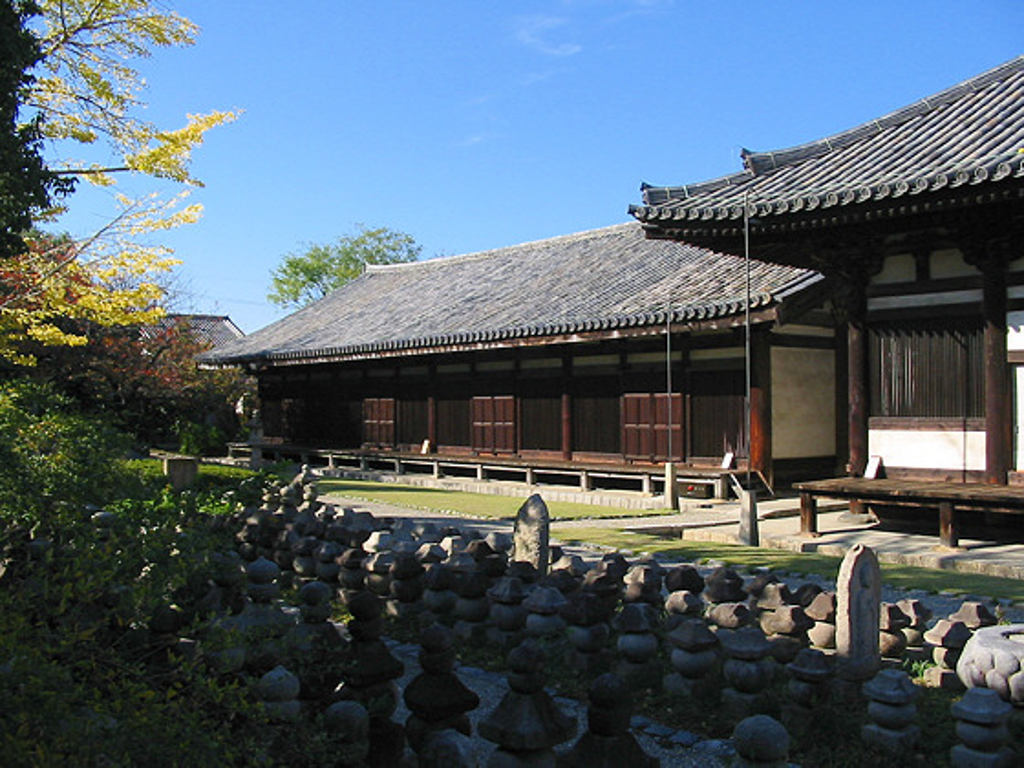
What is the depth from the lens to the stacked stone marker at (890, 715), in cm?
412.1
